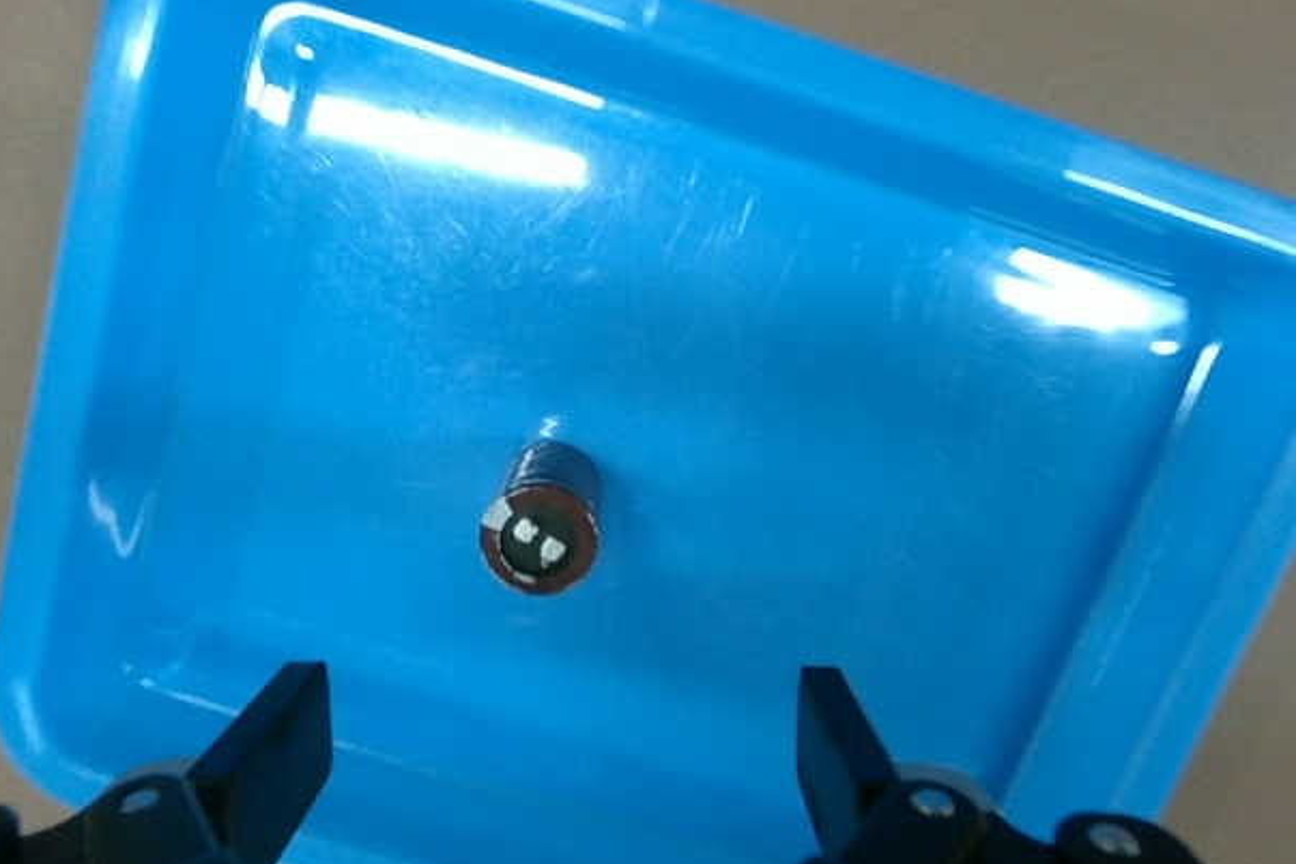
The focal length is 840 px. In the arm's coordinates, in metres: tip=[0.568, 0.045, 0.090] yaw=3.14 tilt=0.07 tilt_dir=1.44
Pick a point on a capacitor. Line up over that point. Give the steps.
Capacitor: at (538, 531)
Going straight down, the gripper lands at: (584, 558)
Error right in the image ≈ -0.009 m
Error up in the image ≈ 0.022 m
Image right, in the arm's axes = (cos(yaw), sin(yaw)) = (cos(3.14), sin(3.14)) = (-1.000, 0.002)
Image up, in the arm's axes = (-sin(yaw), cos(yaw)) = (-0.002, -1.000)
Move = error right · image right + error up · image up = -0.009 · (-1.000, 0.002) + 0.022 · (-0.002, -1.000) = (0.009, -0.022) m
Goal = tip + move = (0.568, 0.045) + (0.009, -0.022) = (0.577, 0.023) m
Length of the move = √(0.009² + (-0.022)²) = 0.024 m
Lined up before the move (within 0.02 m)? 0.024 ≥ 0.02, so no
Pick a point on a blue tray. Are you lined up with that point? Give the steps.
Blue tray: at (916, 362)
Going straight down, the gripper lands at: (584, 558)
Error right in the image ≈ 0.100 m
Error up in the image ≈ 0.059 m
Image right, in the arm's axes = (cos(yaw), sin(yaw)) = (cos(3.14), sin(3.14)) = (-1.000, 0.002)
Image up, in the arm's axes = (-sin(yaw), cos(yaw)) = (-0.002, -1.000)
Move = error right · image right + error up · image up = 0.100 · (-1.000, 0.002) + 0.059 · (-0.002, -1.000) = (-0.100, -0.059) m
Goal = tip + move = (0.568, 0.045) + (-0.100, -0.059) = (0.468, -0.014) m
Length of the move = √((-0.100)² + (-0.059)²) = 0.116 m
Lined up (within 0.02 m)? 0.116 ≥ 0.02, so no
